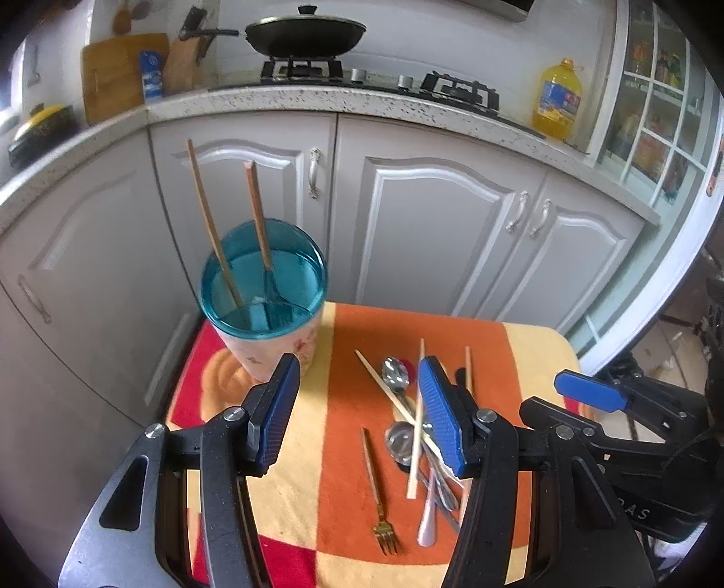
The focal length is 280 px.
1. Which is at a greater distance from the camera, the point at (322, 503) or the point at (367, 269)?
[A] the point at (367, 269)
[B] the point at (322, 503)
A
2. Let me know the depth of the point at (269, 460).
[A] 0.8 inches
[B] 2.8 inches
[C] 1.8 inches
[D] 1.2 inches
B
3. Estimate depth: the point at (269, 105).
[A] 9.0 inches
[B] 15.6 inches
[C] 27.1 inches
B
4. what depth is the point at (171, 139) at
[A] 17.6 inches
[B] 29.7 inches
[C] 50.3 inches
[D] 85.0 inches
A
5. Let me know the depth of the point at (421, 477).
[A] 19.5 inches
[B] 28.0 inches
[C] 13.5 inches
[D] 9.4 inches
D
